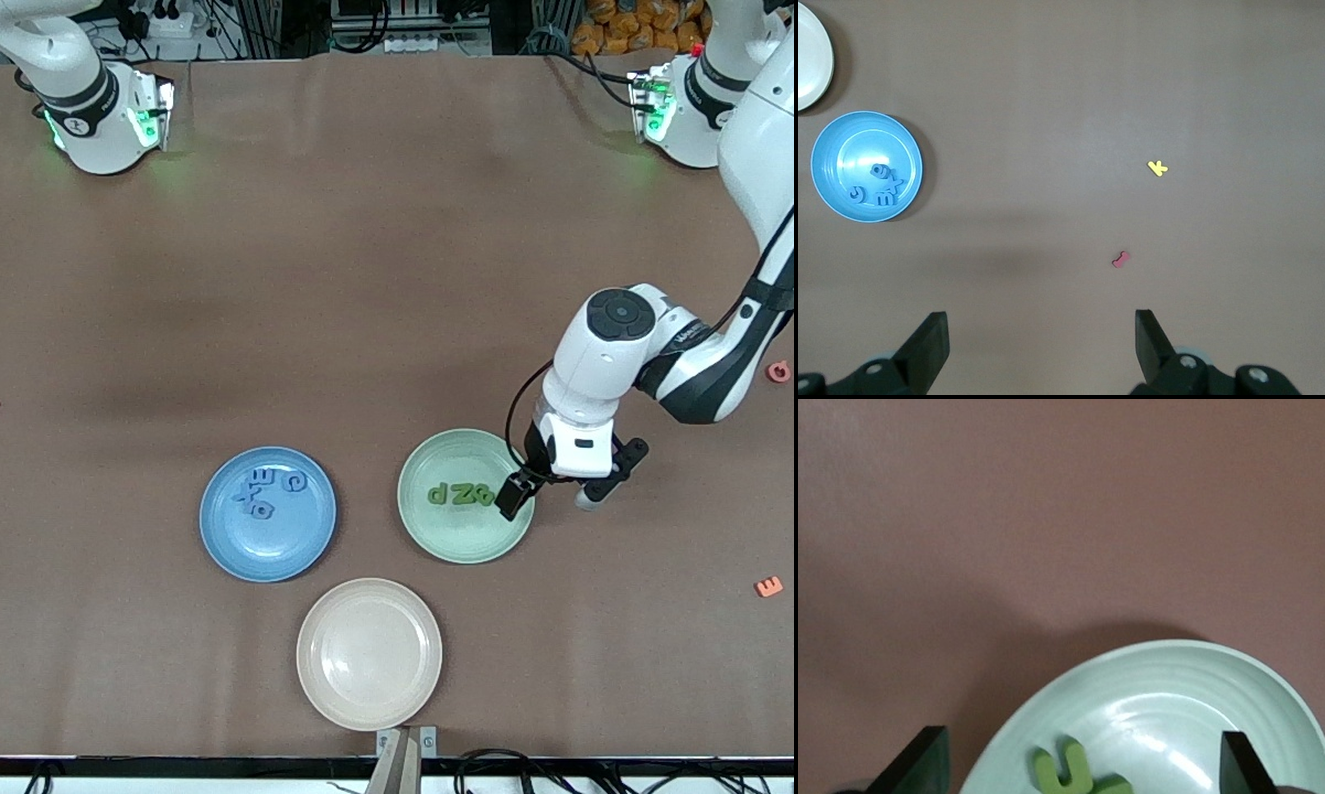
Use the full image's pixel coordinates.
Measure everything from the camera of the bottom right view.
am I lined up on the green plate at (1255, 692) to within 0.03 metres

No.

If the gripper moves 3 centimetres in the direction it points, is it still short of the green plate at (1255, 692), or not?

Yes.

